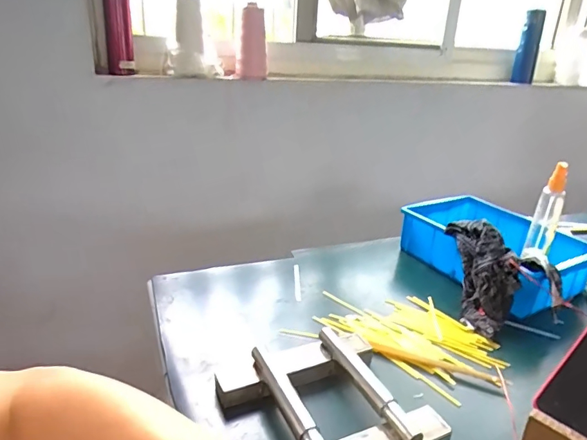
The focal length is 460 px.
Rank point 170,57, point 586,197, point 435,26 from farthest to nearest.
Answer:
point 586,197, point 435,26, point 170,57

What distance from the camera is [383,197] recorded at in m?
1.62

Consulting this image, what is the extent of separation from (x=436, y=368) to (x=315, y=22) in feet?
3.50

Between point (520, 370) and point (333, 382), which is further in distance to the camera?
point (520, 370)

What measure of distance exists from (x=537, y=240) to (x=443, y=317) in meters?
0.23

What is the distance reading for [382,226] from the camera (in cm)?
166.4

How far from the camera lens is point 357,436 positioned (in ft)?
1.47

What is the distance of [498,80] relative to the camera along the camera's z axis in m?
1.49

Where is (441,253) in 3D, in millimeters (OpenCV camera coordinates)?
(261, 59, 806)

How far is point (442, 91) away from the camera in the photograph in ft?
4.92

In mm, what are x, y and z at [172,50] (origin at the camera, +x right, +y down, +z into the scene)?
(-260, -366, 983)

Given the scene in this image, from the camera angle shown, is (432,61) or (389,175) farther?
(389,175)

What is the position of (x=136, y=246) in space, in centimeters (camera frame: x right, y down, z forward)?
(-49.8, 8.2, 144.3)

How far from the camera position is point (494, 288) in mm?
674

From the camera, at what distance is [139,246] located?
4.758 feet

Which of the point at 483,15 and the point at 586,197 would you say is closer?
the point at 483,15

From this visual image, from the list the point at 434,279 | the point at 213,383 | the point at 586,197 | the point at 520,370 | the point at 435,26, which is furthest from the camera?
the point at 586,197

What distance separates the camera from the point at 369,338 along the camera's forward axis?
0.62m

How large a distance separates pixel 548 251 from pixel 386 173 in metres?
0.87

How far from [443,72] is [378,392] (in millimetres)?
1240

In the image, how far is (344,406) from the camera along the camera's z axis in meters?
0.52

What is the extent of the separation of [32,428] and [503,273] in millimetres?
620

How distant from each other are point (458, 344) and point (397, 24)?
34.09 inches
